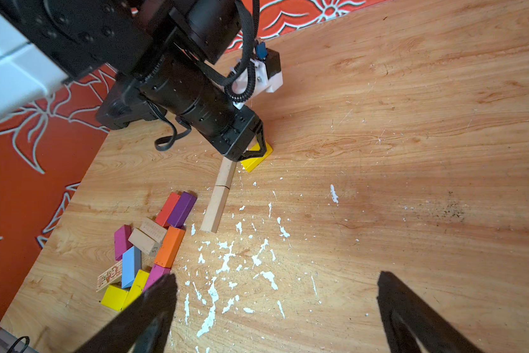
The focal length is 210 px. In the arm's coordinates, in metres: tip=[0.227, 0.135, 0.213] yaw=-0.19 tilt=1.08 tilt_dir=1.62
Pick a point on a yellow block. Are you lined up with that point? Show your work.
Yellow block: at (142, 276)
Going straight down, the gripper lands at: (348, 300)
Offset right in the picture ≈ -0.334 m
Offset up in the picture ≈ 0.032 m
Picture right, in the arm's axes = (cos(yaw), sin(yaw)) = (cos(-0.19), sin(-0.19)) = (0.982, -0.189)
Picture up, in the arm's axes = (-sin(yaw), cos(yaw)) = (0.189, 0.982)
Move = offset right × picture right + offset up × picture up = -0.334 × (0.982, -0.189) + 0.032 × (0.189, 0.982) = (-0.322, 0.095) m
Goal = tip + move = (0.227, 0.135) + (-0.322, 0.095) = (-0.095, 0.230) m
Length of the move = √((-0.322)² + 0.095²) = 0.336 m
Lined up (within 0.02 m)? 0.336 ≥ 0.02, so no
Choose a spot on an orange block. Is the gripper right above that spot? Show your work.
Orange block: at (167, 252)
Going straight down, the gripper lands at: (348, 300)
Offset right in the picture ≈ -0.288 m
Offset up in the picture ≈ 0.066 m
Picture right, in the arm's axes = (cos(yaw), sin(yaw)) = (cos(-0.19), sin(-0.19)) = (0.982, -0.189)
Picture up, in the arm's axes = (-sin(yaw), cos(yaw)) = (0.189, 0.982)
Move = offset right × picture right + offset up × picture up = -0.288 × (0.982, -0.189) + 0.066 × (0.189, 0.982) = (-0.270, 0.119) m
Goal = tip + move = (0.227, 0.135) + (-0.270, 0.119) = (-0.043, 0.254) m
Length of the move = √((-0.270)² + 0.119²) = 0.295 m
Lined up (within 0.02 m)? 0.295 ≥ 0.02, so no
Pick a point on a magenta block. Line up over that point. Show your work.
Magenta block: at (123, 245)
Going straight down, the gripper lands at: (348, 300)
Offset right in the picture ≈ -0.407 m
Offset up in the picture ≈ 0.087 m
Picture right, in the arm's axes = (cos(yaw), sin(yaw)) = (cos(-0.19), sin(-0.19)) = (0.982, -0.189)
Picture up, in the arm's axes = (-sin(yaw), cos(yaw)) = (0.189, 0.982)
Move = offset right × picture right + offset up × picture up = -0.407 × (0.982, -0.189) + 0.087 × (0.189, 0.982) = (-0.383, 0.162) m
Goal = tip + move = (0.227, 0.135) + (-0.383, 0.162) = (-0.156, 0.297) m
Length of the move = √((-0.383)² + 0.162²) = 0.416 m
Lined up before moving (within 0.02 m)? 0.416 ≥ 0.02, so no
